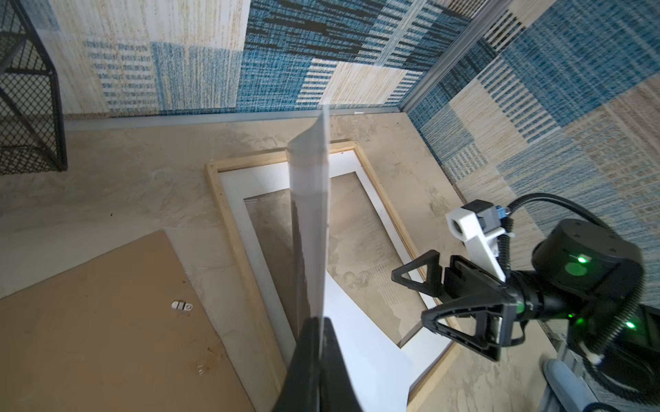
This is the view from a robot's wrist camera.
less depth (the surface at (460, 25) vs the surface at (58, 315)): the surface at (58, 315)
range the surface at (460, 25) to the surface at (341, 142): 41.7 cm
the surface at (173, 202) camera depth: 33.2 cm
the surface at (547, 307) range from camera: 27.4 cm
the surface at (275, 212) camera distance: 39.2 cm
